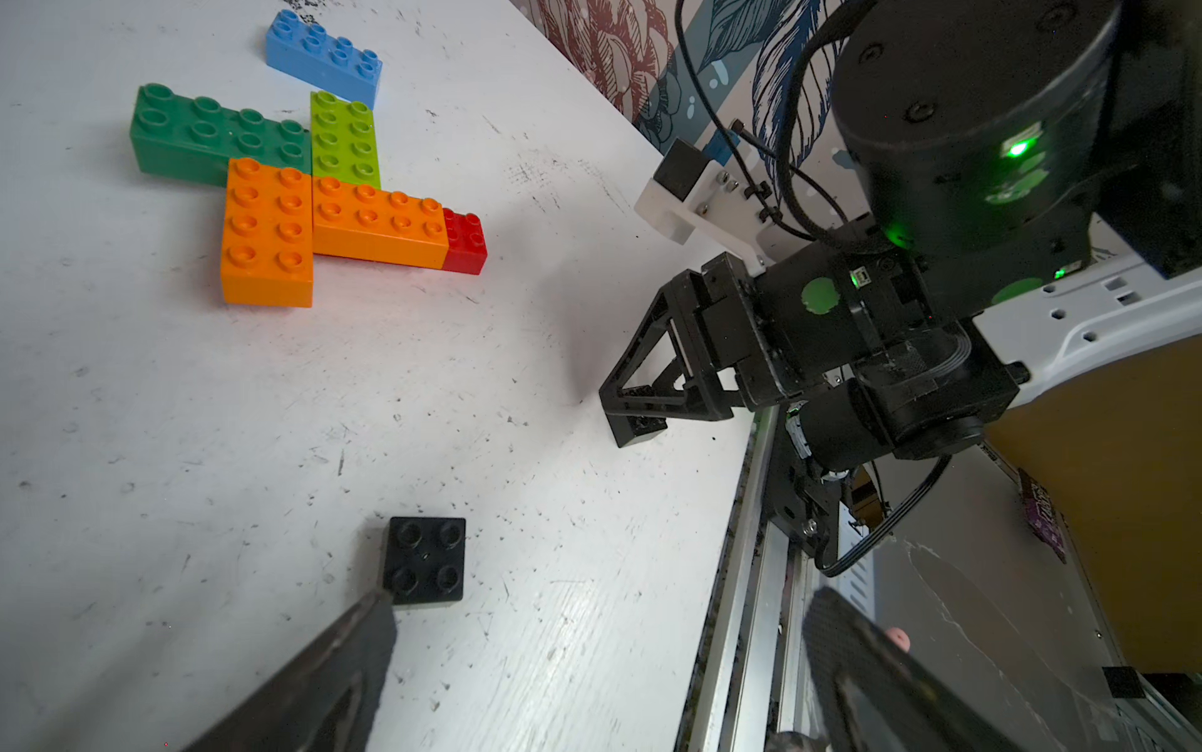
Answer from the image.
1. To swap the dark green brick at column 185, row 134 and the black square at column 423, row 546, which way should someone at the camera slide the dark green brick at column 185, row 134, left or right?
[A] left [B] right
[B] right
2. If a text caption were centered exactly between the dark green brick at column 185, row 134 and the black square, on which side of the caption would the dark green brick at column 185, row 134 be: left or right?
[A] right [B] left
[B] left
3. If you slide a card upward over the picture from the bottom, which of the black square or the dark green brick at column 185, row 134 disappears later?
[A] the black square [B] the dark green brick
[B] the dark green brick
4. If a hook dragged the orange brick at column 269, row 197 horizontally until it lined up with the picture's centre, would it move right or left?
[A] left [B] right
[B] right
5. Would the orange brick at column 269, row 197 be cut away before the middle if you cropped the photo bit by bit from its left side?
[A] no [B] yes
[B] yes
